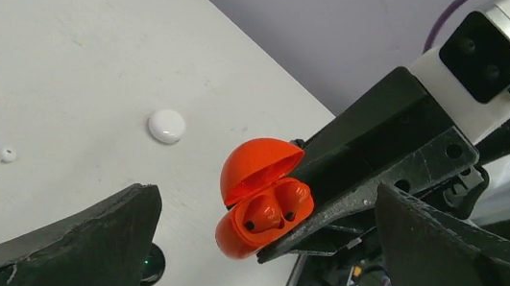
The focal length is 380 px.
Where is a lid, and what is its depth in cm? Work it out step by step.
Position in the image: (259, 161)
Edge pixels: (246, 142), (268, 185)
Apparent size = √((268 - 246)² + (185 - 142)²) = 48 px
Physical size ≈ 2.1 cm
Depth = focal length × physical size / apparent size = 380 × 2.1 / 48 = 16.6 cm
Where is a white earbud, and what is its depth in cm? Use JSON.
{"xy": [6, 154], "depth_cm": 37.3}
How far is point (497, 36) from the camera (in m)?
0.18
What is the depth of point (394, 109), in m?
0.20
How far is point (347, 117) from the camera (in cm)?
20.5
